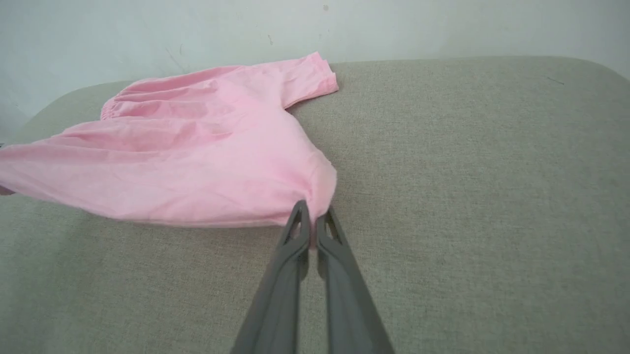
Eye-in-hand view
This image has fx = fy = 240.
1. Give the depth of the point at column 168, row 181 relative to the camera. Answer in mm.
209 millimetres.
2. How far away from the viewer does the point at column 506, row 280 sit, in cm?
16.9 centimetres.
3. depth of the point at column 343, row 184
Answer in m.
0.231 metres.
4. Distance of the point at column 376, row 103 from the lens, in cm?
30.2 centimetres.
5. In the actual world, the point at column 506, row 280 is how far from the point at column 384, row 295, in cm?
8.7 centimetres.
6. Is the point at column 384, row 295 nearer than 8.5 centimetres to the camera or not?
No.
